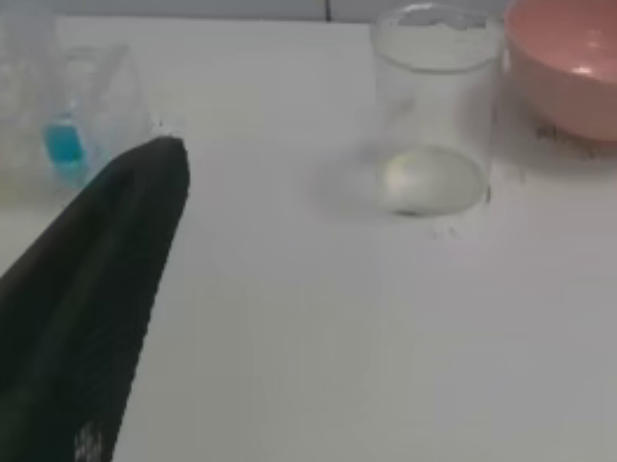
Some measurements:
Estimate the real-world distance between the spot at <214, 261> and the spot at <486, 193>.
17.5 cm
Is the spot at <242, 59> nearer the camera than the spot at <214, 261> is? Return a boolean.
false
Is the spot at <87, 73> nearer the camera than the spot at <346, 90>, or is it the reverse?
the spot at <87, 73>
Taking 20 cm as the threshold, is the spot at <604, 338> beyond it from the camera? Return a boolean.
true
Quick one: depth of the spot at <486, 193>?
48.0 cm
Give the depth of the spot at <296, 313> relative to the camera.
42.3 cm
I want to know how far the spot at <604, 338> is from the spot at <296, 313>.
16.6 cm
